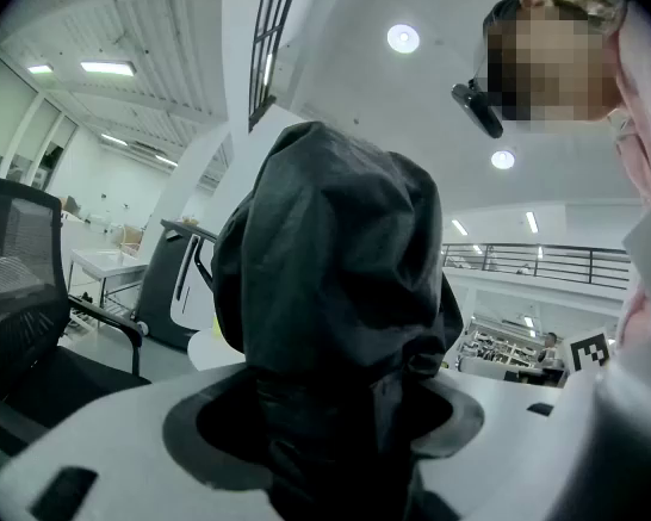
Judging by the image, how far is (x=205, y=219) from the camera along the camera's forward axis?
247.7cm

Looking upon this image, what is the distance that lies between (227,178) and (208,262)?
75.65 inches

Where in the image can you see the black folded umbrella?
(333, 255)

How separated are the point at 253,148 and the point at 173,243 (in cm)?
230.1

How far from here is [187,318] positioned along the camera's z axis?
1.25 m

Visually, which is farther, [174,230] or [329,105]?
[329,105]

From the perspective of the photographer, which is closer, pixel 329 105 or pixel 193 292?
pixel 193 292

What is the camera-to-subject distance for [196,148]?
5.234 ft

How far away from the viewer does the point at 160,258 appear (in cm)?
117.8

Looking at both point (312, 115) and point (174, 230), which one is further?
point (312, 115)

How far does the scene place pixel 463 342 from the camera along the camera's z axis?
3588 mm

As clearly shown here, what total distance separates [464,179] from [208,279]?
717.9 cm

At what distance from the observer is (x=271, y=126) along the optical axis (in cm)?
277.8

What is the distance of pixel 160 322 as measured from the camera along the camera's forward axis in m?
1.14

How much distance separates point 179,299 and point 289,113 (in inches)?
139.35

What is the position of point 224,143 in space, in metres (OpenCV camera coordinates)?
(-1.486, -1.763, 2.243)

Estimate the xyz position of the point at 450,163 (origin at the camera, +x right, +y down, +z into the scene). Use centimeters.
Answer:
(390.3, -310.7, 469.9)

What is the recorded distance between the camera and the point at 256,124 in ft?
8.84
